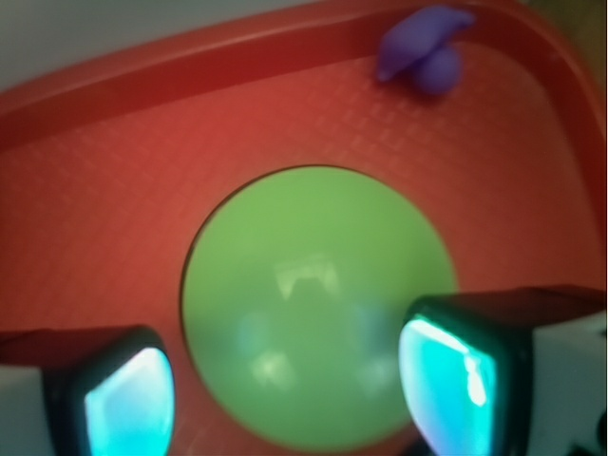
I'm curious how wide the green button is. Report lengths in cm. 5.6 centimetres
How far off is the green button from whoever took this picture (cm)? 7.6 centimetres
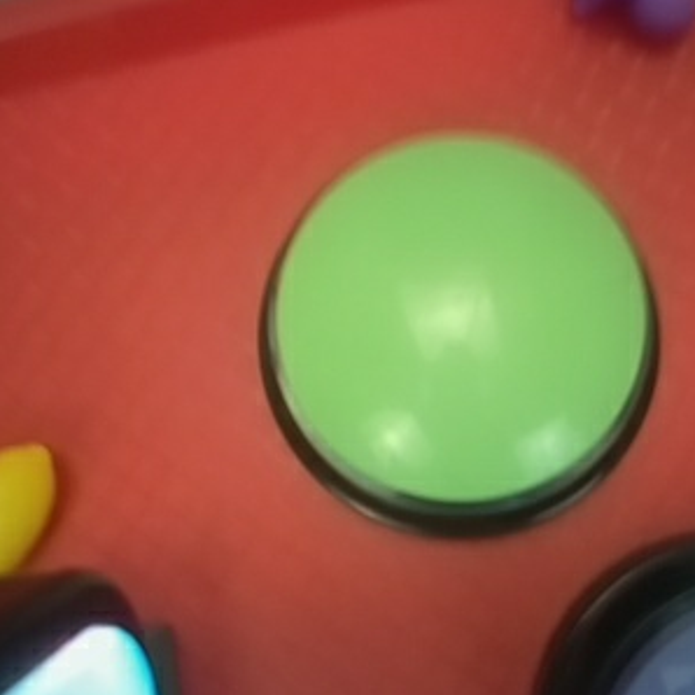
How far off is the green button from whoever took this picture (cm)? 14.2 centimetres
